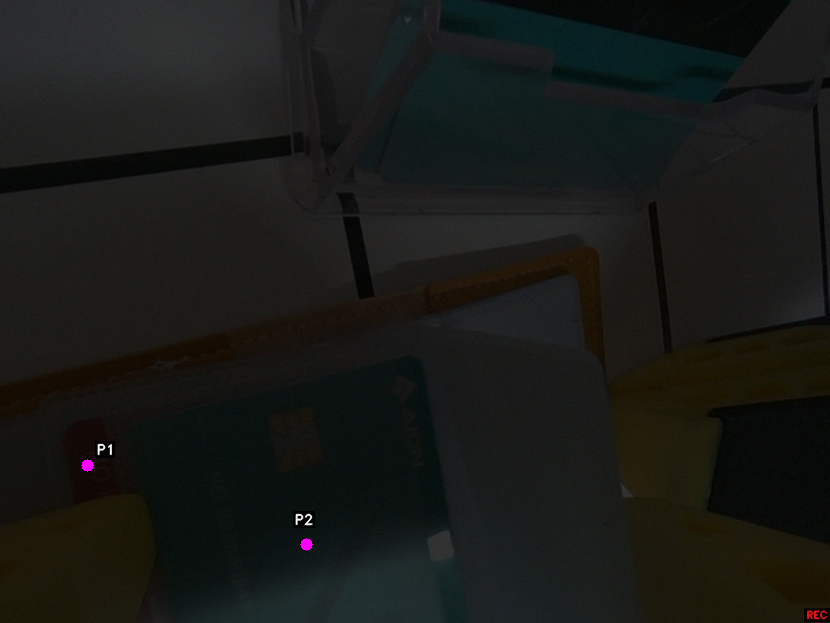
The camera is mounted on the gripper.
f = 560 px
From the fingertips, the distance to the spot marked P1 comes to 5.0 centimetres.
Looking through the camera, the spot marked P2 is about 9.6 centimetres away.
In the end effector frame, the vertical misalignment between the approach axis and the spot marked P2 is 0.5 centimetres down.
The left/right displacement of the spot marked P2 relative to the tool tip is 1.3 centimetres left.
